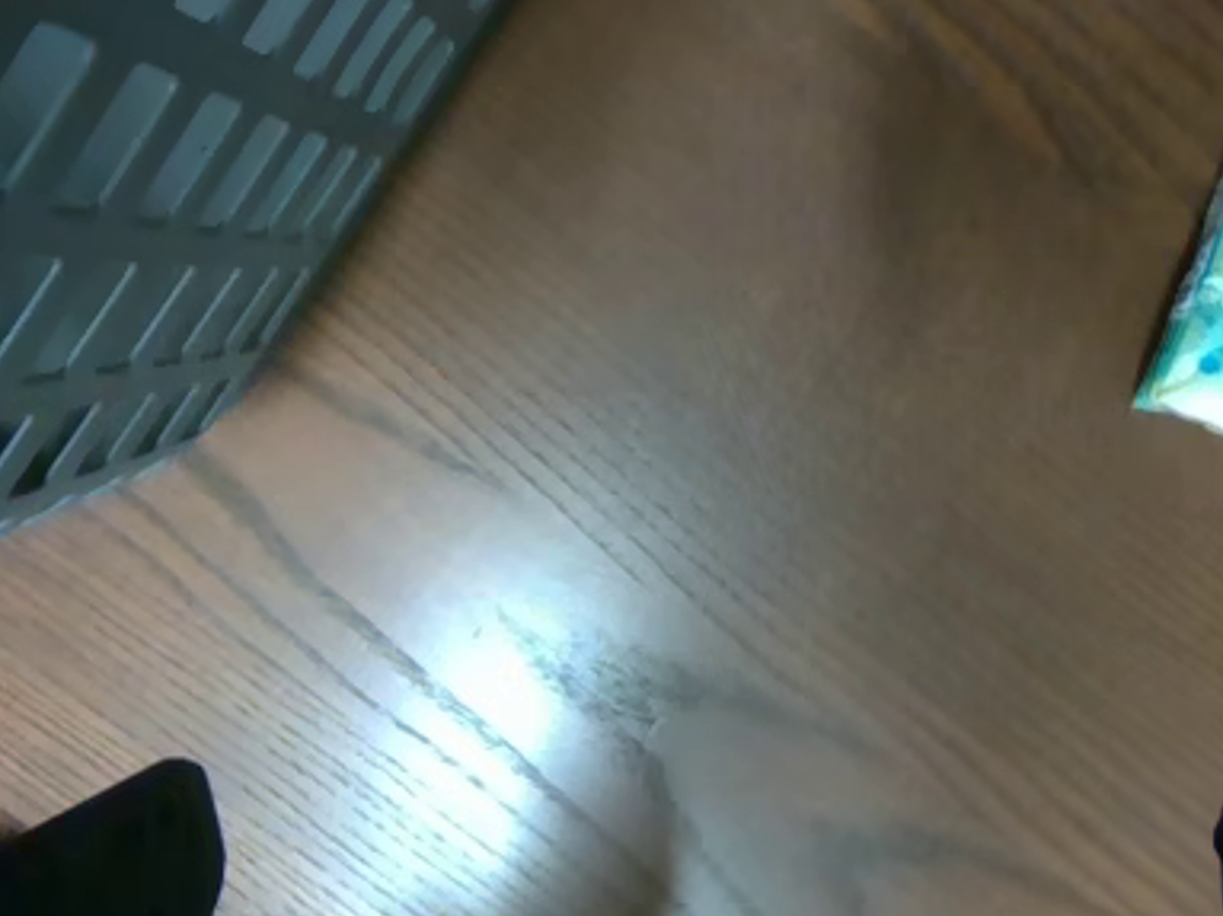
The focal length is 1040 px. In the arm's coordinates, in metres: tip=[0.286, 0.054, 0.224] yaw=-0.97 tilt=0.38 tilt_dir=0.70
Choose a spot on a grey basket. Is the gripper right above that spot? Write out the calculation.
Grey basket: at (59, 94)
Spot straight below the gripper: (732, 509)
Offset right in the image ≈ -0.098 m
Offset up in the image ≈ 0.082 m
Image right, in the arm's axes = (cos(yaw), sin(yaw)) = (cos(-0.97), sin(-0.97)) = (0.565, -0.825)
Image up, in the arm's axes = (-sin(yaw), cos(yaw)) = (0.825, 0.565)
Move = offset right × image right + offset up × image up = -0.098 × (0.565, -0.825) + 0.082 × (0.825, 0.565) = (0.012, 0.127) m
New position = tip + move = (0.286, 0.054) + (0.012, 0.127) = (0.298, 0.181) m
Distance to move = √(0.012² + 0.127²) = 0.128 m
Lined up (within 0.02 m)? 0.128 ≥ 0.02, so no
